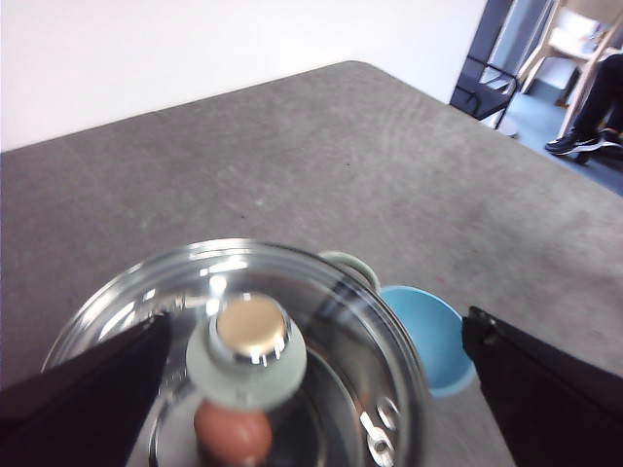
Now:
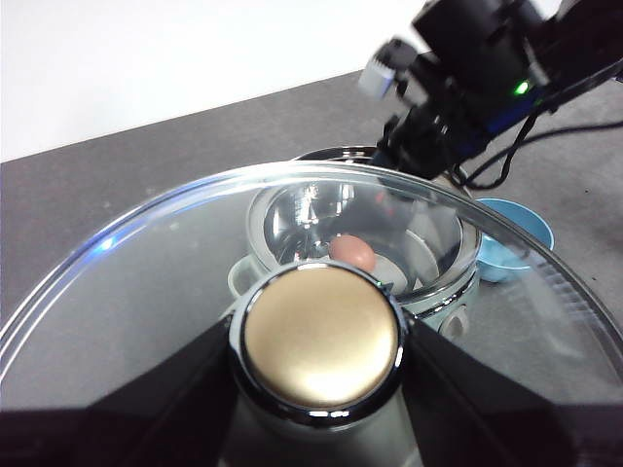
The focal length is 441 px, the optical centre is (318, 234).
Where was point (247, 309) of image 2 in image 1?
moved
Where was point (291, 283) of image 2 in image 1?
moved
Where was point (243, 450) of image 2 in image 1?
moved
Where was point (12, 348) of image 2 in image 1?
out of view
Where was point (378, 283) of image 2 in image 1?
moved
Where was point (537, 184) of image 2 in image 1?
[426, 245]
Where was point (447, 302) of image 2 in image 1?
out of view
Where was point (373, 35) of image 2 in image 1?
[218, 57]
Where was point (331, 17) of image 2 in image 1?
[162, 33]
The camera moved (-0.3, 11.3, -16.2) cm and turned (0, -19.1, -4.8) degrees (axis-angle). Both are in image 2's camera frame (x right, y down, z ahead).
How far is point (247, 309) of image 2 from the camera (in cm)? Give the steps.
In image 1: it moved, so can't triangulate
Estimated depth: about 10.5 cm
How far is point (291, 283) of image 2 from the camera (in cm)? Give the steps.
In image 1: it moved, so can't triangulate
Estimated depth: about 10.9 cm
